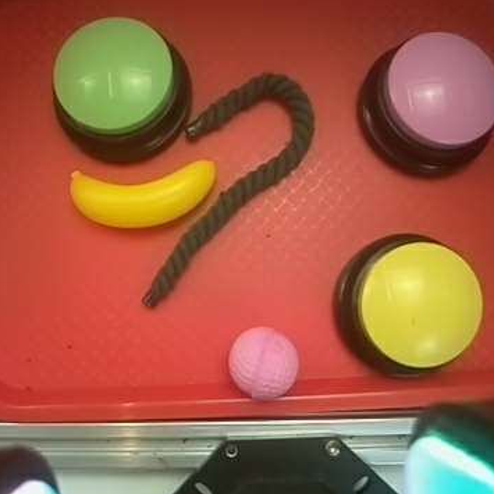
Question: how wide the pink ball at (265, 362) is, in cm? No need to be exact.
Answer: 4 centimetres wide.

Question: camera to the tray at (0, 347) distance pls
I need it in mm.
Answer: I'd say 287 millimetres.

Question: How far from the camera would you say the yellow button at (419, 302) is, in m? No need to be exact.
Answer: Depth: 0.25 metres.

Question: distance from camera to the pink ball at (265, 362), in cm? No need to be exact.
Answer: 26 centimetres.

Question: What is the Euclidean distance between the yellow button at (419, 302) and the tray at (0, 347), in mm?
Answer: Roughly 255 millimetres in a straight line.

